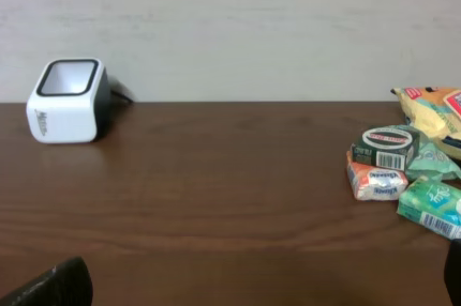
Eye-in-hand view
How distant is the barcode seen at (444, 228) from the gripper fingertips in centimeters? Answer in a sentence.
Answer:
The barcode seen at (444, 228) sits 29.5 centimeters from the gripper's fingertips.
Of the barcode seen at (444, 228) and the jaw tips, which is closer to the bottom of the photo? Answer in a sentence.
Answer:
The jaw tips are closer to the bottom edge than the barcode seen at (444, 228).
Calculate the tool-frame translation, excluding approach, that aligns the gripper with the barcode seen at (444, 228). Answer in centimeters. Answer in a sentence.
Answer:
Aligning the claw with the barcode seen at (444, 228) in the end effector's frame takes 17.5 centimeters to the right and 13.0 centimeters down.
